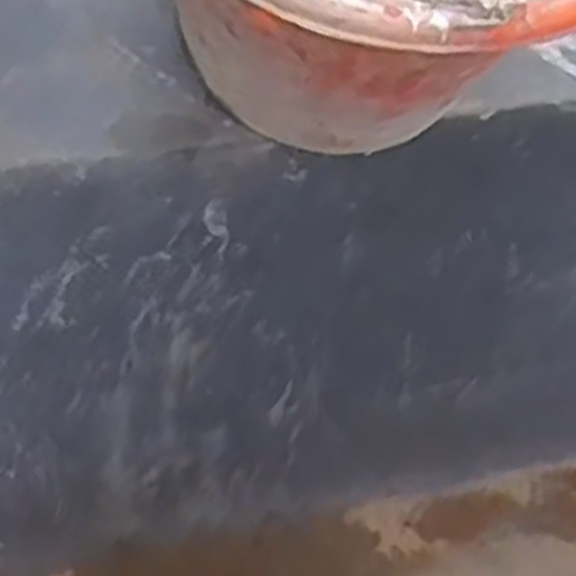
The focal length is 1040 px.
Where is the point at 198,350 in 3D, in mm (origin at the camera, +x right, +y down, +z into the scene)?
(-68, 46, 792)

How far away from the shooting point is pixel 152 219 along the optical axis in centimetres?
58.1

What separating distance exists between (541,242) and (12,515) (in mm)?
584

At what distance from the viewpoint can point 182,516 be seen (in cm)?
123.0

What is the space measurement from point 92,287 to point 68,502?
470 millimetres

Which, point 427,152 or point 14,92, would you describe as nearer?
point 14,92

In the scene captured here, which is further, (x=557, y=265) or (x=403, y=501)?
(x=403, y=501)

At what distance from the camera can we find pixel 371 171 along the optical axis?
587 millimetres

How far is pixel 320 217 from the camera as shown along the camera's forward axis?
631 mm

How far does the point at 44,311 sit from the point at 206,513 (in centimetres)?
63.8

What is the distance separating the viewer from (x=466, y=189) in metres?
0.649

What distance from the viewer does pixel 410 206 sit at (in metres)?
0.655

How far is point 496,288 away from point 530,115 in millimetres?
277

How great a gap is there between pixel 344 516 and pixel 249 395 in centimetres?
59.1

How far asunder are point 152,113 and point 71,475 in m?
0.549

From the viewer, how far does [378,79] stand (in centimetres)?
43.6

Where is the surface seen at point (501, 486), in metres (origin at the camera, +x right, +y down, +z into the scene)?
(0.283, 0.262, 1.449)

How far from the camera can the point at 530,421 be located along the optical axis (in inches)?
50.19

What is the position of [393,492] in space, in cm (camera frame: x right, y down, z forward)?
(13.9, 26.9, 143.2)

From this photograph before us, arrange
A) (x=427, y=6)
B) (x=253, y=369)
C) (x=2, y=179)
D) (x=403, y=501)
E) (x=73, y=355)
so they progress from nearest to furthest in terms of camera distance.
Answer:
(x=427, y=6) < (x=2, y=179) < (x=73, y=355) < (x=253, y=369) < (x=403, y=501)

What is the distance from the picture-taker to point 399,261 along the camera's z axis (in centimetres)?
73.7

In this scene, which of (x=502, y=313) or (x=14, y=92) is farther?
(x=502, y=313)

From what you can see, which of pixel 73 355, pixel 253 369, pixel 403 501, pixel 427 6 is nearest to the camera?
pixel 427 6
